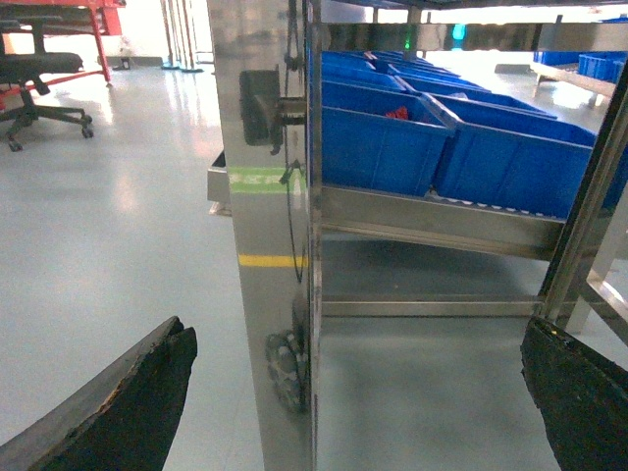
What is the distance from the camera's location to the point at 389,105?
1104 millimetres

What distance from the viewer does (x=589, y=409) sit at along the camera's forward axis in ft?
0.253

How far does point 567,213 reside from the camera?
3.091ft

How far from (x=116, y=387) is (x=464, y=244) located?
92.8cm

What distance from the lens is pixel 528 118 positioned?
1.124m

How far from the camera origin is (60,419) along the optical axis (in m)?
0.065

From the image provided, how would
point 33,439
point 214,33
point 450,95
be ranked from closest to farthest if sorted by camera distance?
point 33,439
point 214,33
point 450,95

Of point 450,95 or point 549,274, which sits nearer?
point 549,274

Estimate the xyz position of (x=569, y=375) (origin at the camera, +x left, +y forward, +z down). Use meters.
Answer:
(-0.053, 0.083, 0.028)

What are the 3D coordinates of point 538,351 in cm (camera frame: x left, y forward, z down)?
(-5.1, 9.3, 2.5)

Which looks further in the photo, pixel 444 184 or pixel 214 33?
pixel 444 184

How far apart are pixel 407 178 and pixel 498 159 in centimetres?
20.3

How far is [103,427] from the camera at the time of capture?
2.61 inches

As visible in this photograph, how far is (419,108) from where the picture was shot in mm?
1059

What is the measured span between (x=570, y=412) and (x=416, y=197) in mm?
811

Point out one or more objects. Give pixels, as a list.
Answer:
- steel rack post [270,196]
- office chair [44,82]

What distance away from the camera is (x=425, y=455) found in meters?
0.691

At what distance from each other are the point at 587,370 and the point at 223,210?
86.3cm
